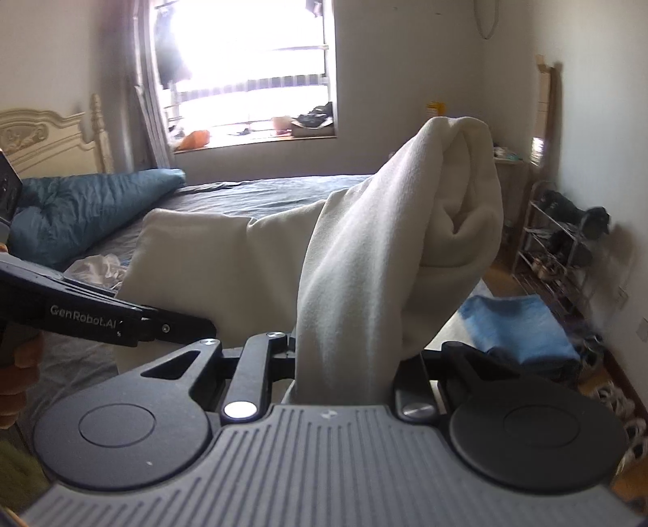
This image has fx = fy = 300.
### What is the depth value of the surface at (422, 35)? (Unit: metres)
I'd estimate 1.698 metres.

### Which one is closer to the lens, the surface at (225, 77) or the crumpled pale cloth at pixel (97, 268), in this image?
Looks like the crumpled pale cloth at pixel (97, 268).

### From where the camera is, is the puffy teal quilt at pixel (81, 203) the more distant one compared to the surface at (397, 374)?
Yes

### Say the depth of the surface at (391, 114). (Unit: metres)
Roughly 1.993 metres.

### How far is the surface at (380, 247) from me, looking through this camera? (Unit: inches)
Somewhere near 3.0 inches.

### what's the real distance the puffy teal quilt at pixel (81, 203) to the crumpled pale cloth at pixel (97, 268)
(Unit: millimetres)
Roughly 406 millimetres in a straight line.

